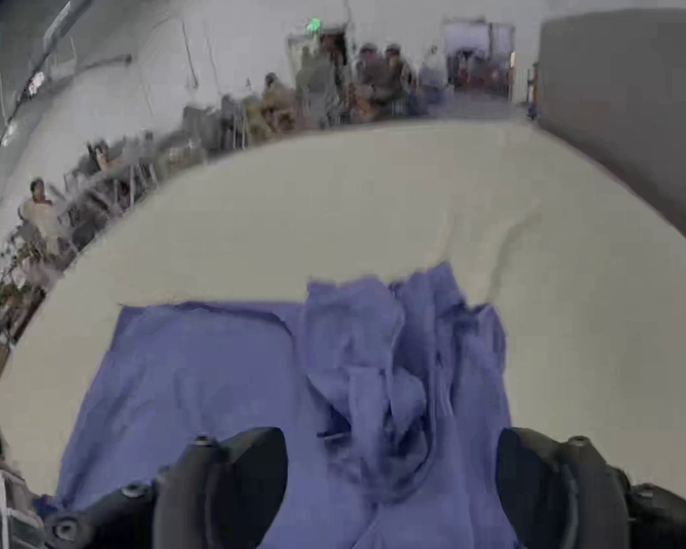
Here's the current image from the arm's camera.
### What's the z-distance of the surface at (586, 218) from the camera? In cm, please. Tell me briefly.
That's 35.2 centimetres.

### Given the surface at (328, 459) and the surface at (258, 110), return the one farther from the camera. Tell me briefly.
The surface at (258, 110), I'd say.

### How far is the surface at (279, 132) from me, looking through this camera? In cm, please. Tell me briefly.
Somewhere near 509.1 centimetres.

### Say the depth of the surface at (611, 403). In cm, please. Tell me briefly.
It's about 14.2 centimetres away.

